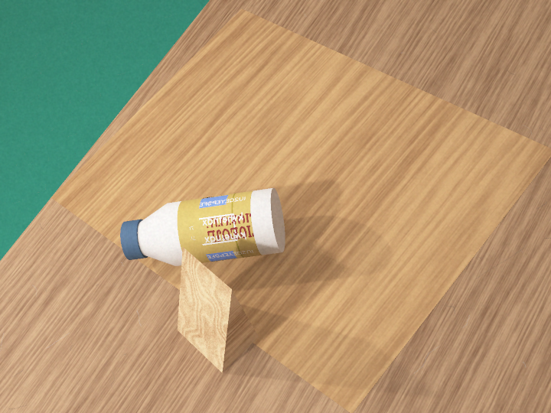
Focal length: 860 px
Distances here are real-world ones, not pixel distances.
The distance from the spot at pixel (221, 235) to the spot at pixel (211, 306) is 2.4 inches.
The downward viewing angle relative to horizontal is 54 deg.
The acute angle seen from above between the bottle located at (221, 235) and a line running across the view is 1 deg.
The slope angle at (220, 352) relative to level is 64 deg.
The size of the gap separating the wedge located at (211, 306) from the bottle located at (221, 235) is 0.8 inches.
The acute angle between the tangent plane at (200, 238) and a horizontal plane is 47 deg.
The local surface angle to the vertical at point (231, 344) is 0 deg.
